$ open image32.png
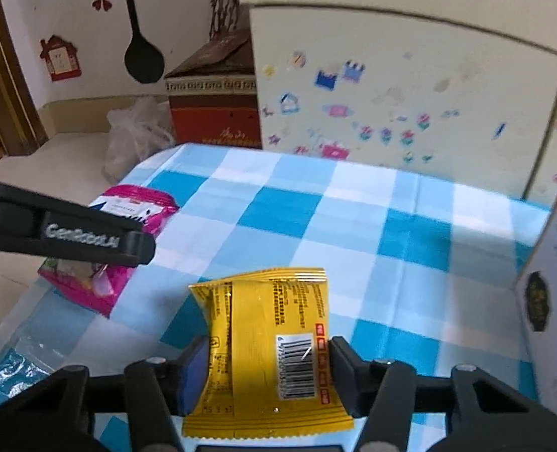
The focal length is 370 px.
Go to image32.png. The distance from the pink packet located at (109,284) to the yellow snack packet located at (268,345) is 99 millimeters.
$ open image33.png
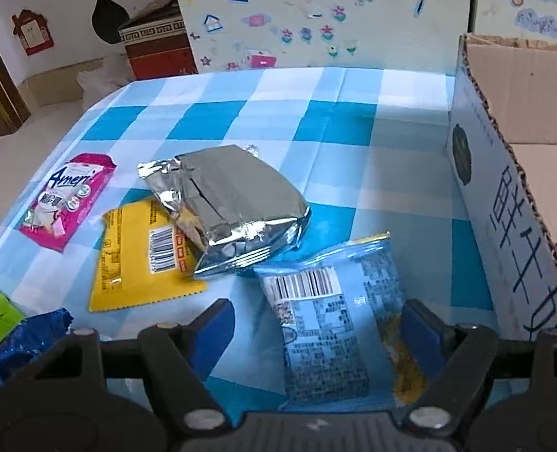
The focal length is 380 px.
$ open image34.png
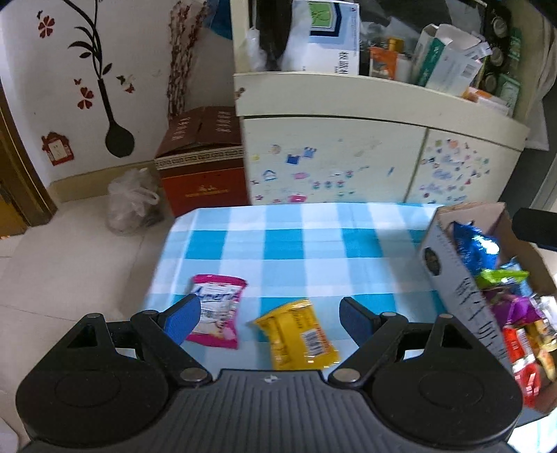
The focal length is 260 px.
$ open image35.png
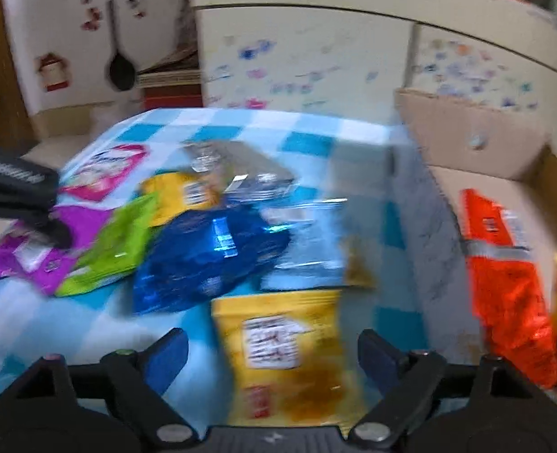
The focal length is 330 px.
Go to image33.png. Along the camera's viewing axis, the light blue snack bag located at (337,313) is 158 millimeters out.
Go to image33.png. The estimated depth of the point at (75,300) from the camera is 211 millimeters.
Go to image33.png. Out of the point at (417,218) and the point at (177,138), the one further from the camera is the point at (177,138).
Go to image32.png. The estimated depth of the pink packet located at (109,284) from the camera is 178 millimeters.
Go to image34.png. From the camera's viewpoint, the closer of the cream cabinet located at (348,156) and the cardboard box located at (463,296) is the cardboard box.
